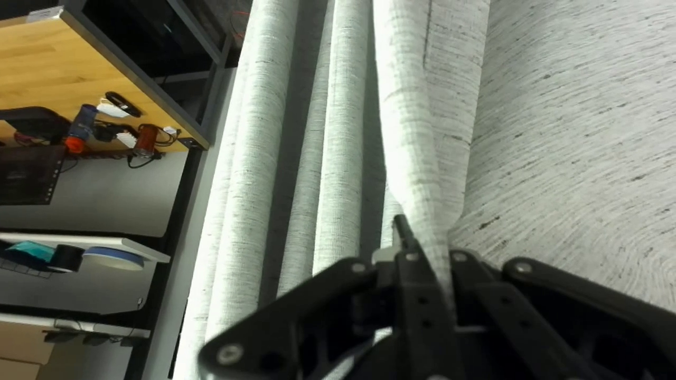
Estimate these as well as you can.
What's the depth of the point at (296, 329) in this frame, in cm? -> 9.4
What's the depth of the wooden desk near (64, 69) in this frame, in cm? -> 136.6
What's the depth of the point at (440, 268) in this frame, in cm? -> 12.4
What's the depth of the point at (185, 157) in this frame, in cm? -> 174.3
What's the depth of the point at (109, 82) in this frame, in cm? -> 142.3
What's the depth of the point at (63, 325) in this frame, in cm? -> 130.0
